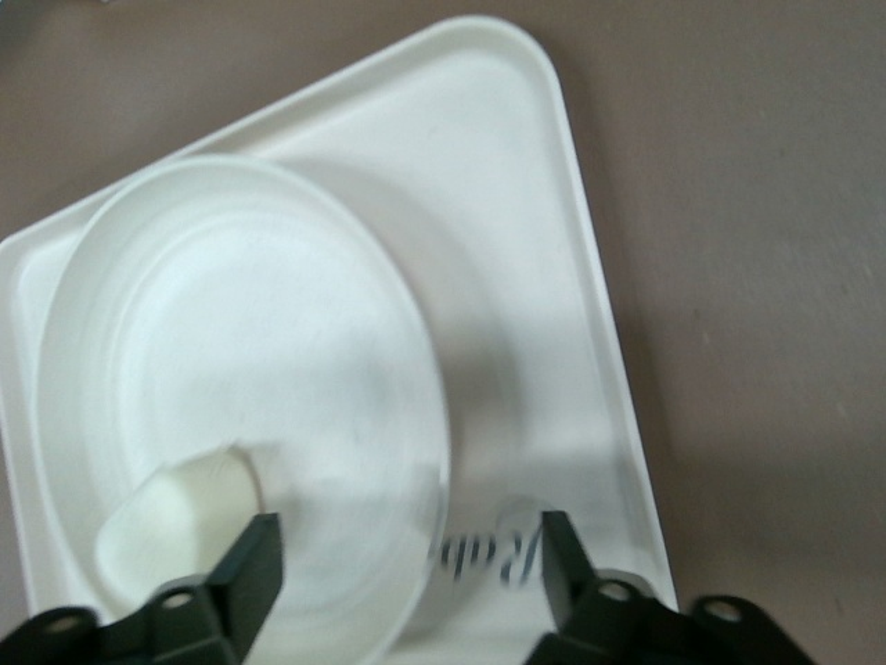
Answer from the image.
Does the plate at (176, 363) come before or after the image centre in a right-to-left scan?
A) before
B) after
B

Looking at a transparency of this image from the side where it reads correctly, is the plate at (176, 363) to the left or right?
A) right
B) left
B

